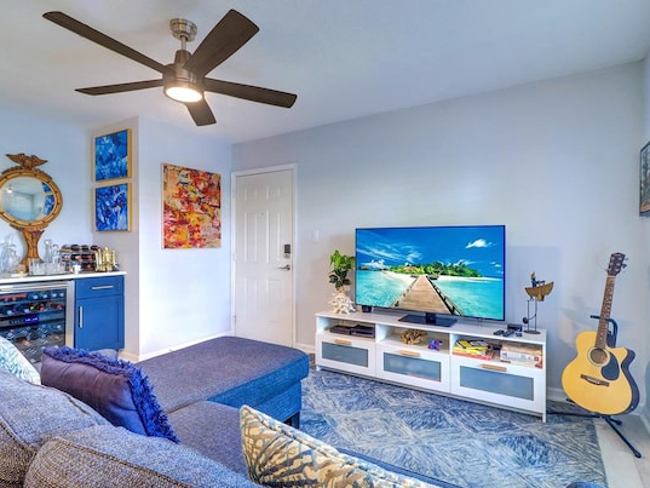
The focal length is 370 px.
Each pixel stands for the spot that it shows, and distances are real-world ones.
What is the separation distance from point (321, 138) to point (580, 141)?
219 cm

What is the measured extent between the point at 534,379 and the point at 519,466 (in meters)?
0.64

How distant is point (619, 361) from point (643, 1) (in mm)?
1880

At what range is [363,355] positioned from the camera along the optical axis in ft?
9.78

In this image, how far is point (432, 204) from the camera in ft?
10.3

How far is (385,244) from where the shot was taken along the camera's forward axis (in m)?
3.09

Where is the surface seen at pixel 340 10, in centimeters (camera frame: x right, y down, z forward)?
(8, -121, 190)

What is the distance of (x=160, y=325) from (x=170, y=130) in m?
1.95

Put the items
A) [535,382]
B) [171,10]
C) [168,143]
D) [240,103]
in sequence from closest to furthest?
1. [171,10]
2. [535,382]
3. [240,103]
4. [168,143]

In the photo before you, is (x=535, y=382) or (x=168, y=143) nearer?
(x=535, y=382)

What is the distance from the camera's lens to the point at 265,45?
7.28ft

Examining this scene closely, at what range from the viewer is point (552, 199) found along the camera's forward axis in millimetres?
2689

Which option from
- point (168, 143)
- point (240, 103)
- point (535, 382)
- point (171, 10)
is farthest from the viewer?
point (168, 143)

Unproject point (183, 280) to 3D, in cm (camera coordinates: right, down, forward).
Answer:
(-149, 38, 384)

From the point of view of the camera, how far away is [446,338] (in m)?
3.01

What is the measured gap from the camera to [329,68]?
252 centimetres

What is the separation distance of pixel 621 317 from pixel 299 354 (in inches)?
85.3

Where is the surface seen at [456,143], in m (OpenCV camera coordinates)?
(1.09, -0.83, 3.04)

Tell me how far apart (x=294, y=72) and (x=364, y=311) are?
2.03 metres

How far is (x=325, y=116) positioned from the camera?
11.4 ft

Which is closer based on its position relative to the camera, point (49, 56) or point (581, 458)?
point (581, 458)

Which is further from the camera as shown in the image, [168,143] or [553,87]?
[168,143]

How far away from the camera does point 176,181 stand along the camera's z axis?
373 centimetres
